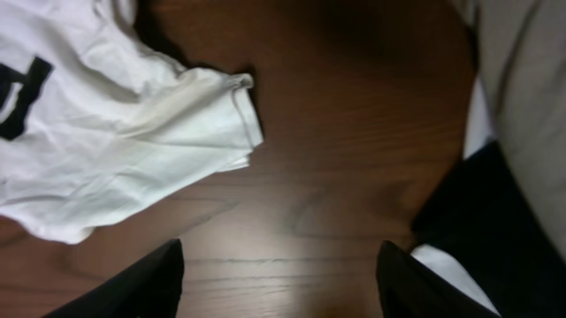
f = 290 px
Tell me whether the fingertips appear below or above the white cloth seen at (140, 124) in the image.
below
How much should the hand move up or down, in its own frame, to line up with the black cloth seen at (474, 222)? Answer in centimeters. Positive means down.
7.9
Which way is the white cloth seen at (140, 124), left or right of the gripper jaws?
left
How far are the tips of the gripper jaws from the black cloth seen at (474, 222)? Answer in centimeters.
22.2
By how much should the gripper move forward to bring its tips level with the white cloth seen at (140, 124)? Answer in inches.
7.1
